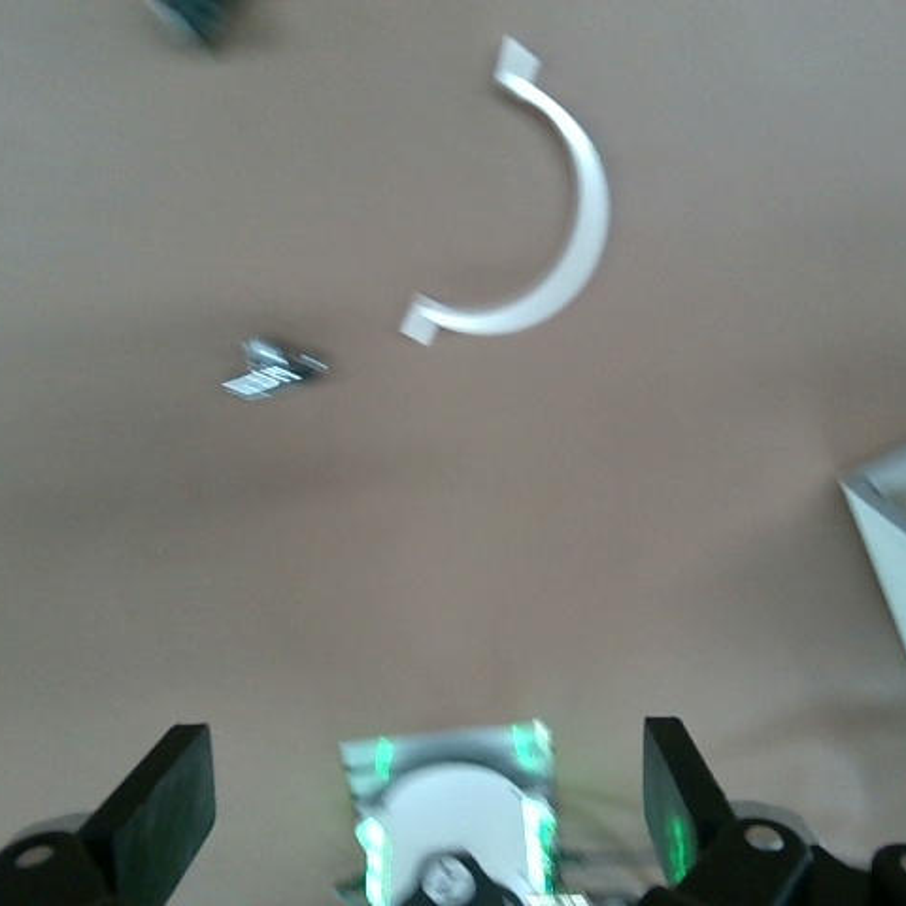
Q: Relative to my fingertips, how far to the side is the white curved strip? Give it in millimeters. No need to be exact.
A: About 34 millimeters to the right.
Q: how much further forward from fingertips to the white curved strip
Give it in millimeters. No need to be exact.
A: 360 millimeters in the pointing direction.
